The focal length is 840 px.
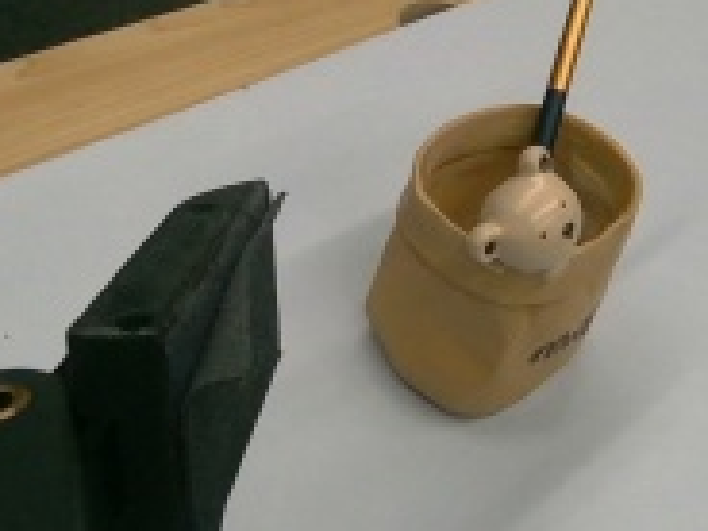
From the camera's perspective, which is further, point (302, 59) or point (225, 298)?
point (302, 59)

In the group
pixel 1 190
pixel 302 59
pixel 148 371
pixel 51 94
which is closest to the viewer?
pixel 148 371

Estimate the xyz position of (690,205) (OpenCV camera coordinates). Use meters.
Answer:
(0.156, -0.027, 0.372)

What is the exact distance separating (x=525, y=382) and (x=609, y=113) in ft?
0.632

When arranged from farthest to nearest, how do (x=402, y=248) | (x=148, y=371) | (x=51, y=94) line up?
(x=51, y=94) > (x=402, y=248) > (x=148, y=371)

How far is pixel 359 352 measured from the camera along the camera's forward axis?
30.7 centimetres

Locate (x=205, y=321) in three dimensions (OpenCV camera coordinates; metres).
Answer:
(-0.013, 0.005, 0.079)

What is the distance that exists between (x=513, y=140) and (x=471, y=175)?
0.063ft

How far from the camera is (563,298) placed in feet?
0.825

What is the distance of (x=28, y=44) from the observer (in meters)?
1.540

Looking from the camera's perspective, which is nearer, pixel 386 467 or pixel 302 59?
pixel 386 467

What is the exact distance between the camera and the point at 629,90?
1.403 feet

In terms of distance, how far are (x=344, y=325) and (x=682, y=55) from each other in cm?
27.2

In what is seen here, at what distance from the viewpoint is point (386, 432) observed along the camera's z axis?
0.942 ft

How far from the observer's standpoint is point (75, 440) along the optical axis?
6.8cm

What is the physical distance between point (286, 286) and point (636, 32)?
0.274 meters

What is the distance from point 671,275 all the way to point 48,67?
31.8 centimetres

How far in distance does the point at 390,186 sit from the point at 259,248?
10.71 inches

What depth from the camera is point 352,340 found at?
31.0 centimetres

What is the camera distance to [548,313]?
0.255m

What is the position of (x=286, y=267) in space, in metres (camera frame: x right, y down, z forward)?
(-0.025, 0.000, 0.331)

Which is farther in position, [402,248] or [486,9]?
[486,9]

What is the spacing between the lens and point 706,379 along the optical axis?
12.21 inches
